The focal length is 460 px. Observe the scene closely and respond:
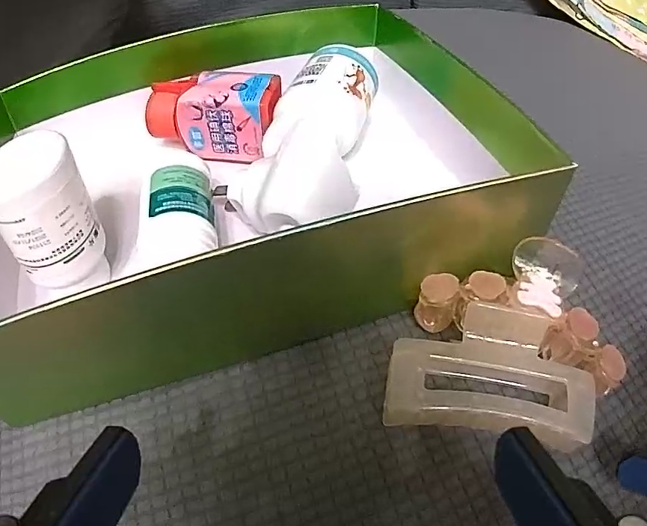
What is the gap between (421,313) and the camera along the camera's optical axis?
19.5 cm

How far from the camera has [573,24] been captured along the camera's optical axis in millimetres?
558

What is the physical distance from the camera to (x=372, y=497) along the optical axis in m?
0.153

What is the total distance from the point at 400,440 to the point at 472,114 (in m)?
0.173

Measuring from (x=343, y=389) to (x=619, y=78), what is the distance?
507 mm

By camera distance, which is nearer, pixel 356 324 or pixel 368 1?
pixel 356 324

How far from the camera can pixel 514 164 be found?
212mm

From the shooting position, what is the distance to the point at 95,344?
14.5cm

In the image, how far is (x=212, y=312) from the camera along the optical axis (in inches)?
6.17

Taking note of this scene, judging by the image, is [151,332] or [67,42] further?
[67,42]

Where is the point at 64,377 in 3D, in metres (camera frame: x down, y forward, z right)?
(0.042, 0.152, -0.099)

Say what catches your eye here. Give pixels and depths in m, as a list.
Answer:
- small pink flower-decorated clip [537, 308]: 0.171 m
- white bottle [313, 137]: 0.211 m
- green box [246, 294]: 0.156 m
- green-capped bottle [181, 208]: 0.198 m
- pink bottle [215, 111]: 0.246 m
- white jar [40, 208]: 0.156 m

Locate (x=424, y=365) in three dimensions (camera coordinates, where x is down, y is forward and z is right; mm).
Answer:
(37, 164, 37)

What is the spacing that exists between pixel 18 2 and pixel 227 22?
0.604 feet

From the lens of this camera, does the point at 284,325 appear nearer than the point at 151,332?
No

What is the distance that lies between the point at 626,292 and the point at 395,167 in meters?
0.155

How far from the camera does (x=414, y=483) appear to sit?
0.156 m

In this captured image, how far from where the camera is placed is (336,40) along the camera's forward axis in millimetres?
301
